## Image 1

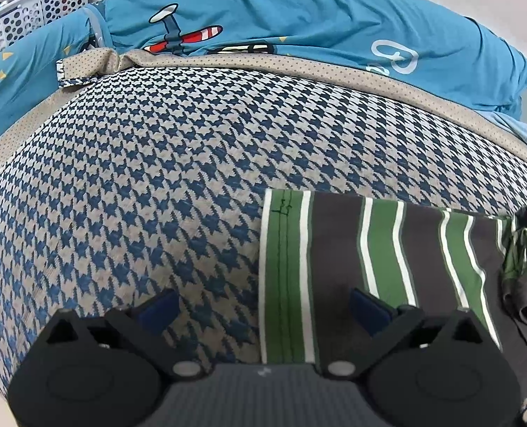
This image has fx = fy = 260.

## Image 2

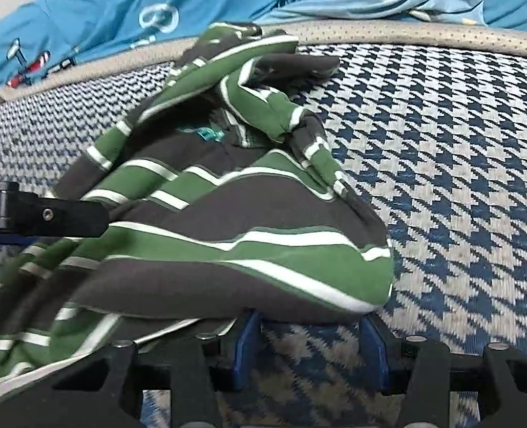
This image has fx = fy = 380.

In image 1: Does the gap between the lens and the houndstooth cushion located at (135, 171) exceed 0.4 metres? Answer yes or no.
no
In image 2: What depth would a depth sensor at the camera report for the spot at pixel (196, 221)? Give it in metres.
0.229 metres
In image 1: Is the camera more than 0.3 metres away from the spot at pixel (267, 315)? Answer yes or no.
no
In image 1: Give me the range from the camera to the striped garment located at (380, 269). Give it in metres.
0.167 metres
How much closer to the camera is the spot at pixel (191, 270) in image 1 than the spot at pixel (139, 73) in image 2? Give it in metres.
0.320 metres
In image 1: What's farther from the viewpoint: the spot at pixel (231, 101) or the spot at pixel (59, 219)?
the spot at pixel (231, 101)
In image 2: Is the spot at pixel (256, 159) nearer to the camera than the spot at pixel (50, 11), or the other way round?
the spot at pixel (256, 159)
